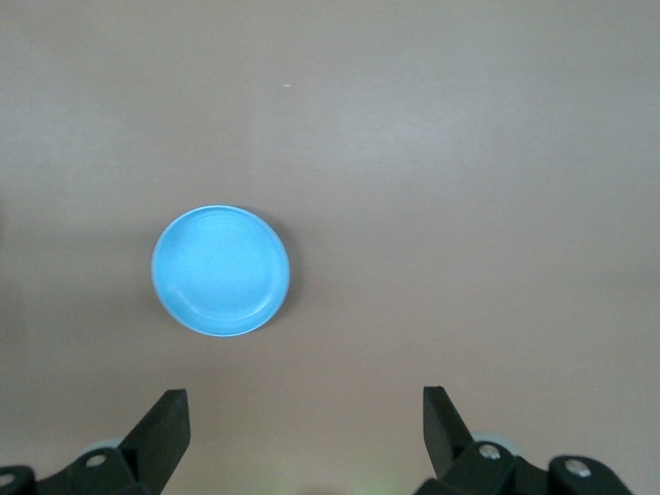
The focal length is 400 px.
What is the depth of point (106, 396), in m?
0.641
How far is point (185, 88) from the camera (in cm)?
55.3
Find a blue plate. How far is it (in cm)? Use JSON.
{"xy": [221, 262], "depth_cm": 59.5}
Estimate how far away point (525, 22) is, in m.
0.543
